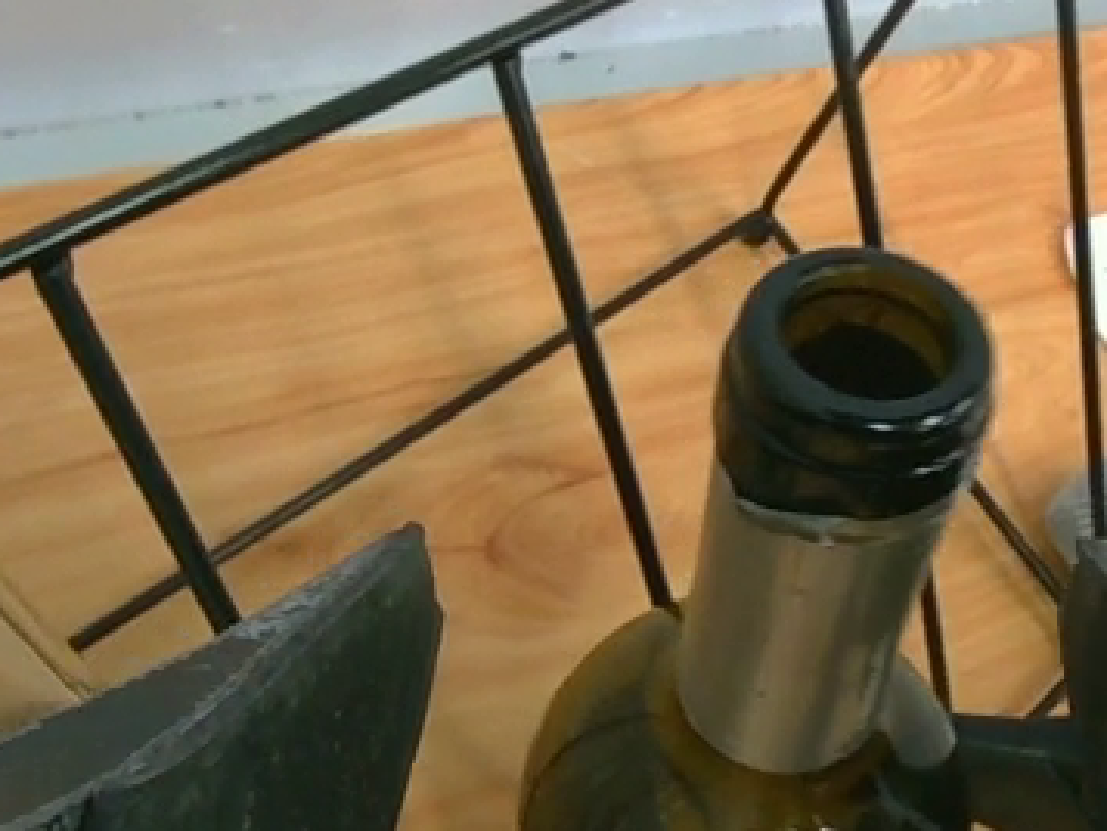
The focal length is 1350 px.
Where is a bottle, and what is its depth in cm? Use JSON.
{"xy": [739, 807], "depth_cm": 18.5}
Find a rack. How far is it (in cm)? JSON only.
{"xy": [35, 258], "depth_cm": 19.0}
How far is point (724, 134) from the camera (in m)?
0.52
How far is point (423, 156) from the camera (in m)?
0.46
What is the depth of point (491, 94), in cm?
49.4
